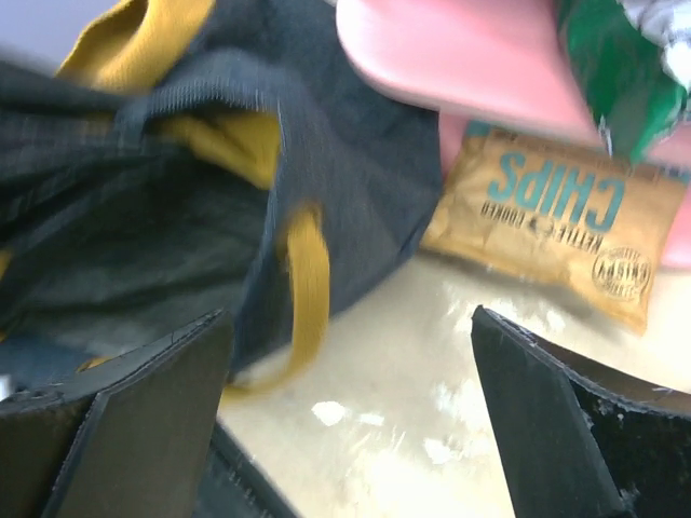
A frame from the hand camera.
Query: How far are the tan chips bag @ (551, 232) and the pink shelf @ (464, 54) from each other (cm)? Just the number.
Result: 17.2
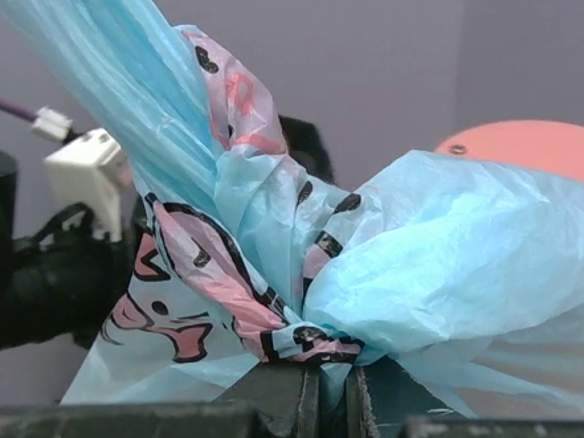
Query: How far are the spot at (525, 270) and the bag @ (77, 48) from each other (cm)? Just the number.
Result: 10.7
